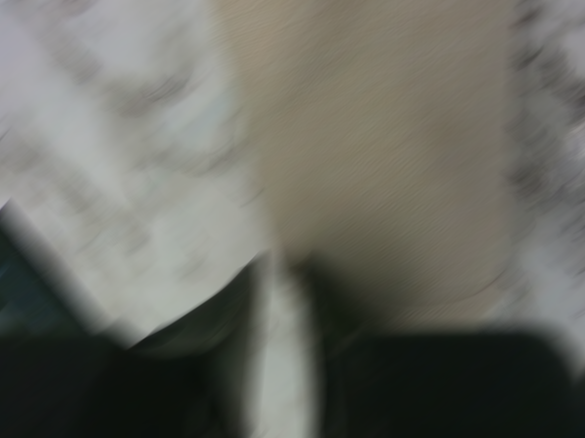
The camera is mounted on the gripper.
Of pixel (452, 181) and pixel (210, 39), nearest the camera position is pixel (452, 181).
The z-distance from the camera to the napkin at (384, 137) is 9.6 cm.
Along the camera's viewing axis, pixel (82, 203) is 22.0 cm out.
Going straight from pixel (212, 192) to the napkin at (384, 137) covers 9.6 cm.
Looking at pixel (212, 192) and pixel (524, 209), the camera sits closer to pixel (524, 209).
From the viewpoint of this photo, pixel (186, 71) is 14.6 cm away.
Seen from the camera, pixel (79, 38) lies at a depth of 16.4 cm.
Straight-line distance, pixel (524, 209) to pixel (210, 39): 12.5 cm.
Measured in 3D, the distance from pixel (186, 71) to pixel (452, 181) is 11.2 cm.
